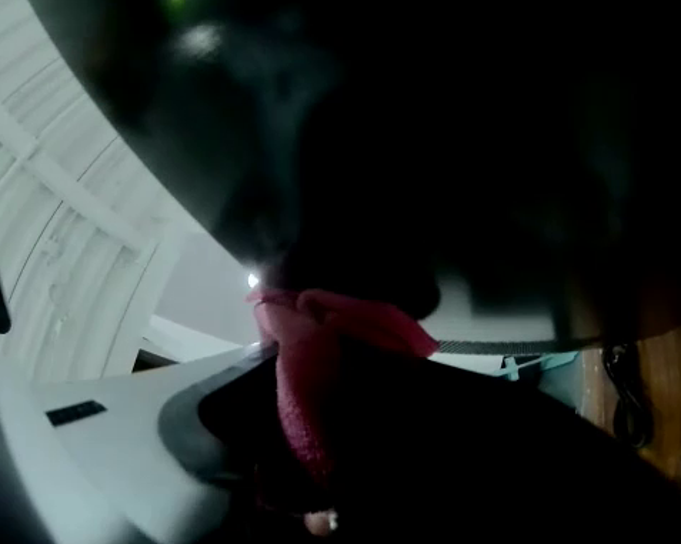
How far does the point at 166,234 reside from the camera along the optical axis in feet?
4.201

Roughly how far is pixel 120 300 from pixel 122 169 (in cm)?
97.2

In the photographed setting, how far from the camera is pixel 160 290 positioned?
128.8 centimetres

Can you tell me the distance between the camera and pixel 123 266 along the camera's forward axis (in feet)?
3.809

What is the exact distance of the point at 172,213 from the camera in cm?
130.7

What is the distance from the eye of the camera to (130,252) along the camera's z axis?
1.205m

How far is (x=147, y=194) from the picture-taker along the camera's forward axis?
1250 mm

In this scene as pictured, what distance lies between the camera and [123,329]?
1.015 meters

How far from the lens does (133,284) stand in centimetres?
107.7

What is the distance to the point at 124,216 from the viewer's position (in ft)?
3.612

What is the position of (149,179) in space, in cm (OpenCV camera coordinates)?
(-153.2, -71.2, 122.6)

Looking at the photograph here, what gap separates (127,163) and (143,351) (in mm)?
1485

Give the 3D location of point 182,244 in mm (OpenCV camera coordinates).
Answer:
(-1253, -186, 1431)

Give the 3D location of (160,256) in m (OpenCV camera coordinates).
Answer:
(-1.308, -0.078, 1.259)
